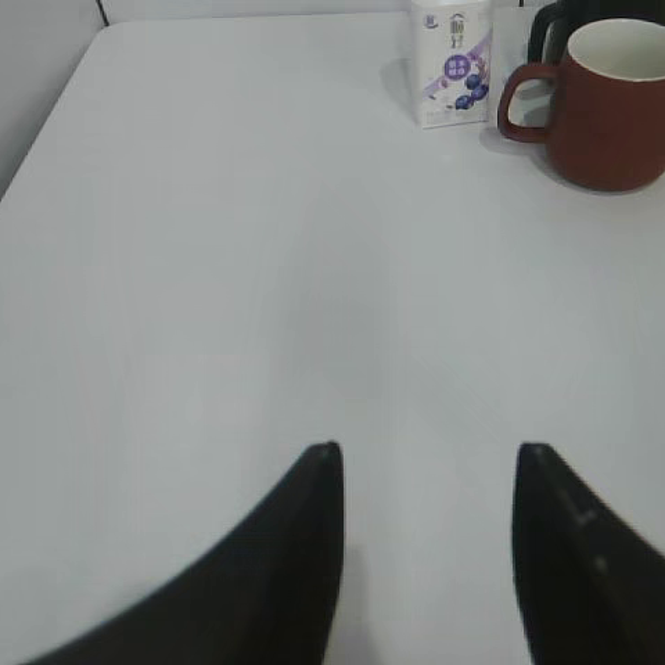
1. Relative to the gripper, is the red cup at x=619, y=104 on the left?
No
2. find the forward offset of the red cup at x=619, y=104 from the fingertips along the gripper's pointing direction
About 326 millimeters along the axis.
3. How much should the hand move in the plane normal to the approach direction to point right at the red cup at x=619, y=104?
Move 119 millimeters right and 43 millimeters up.
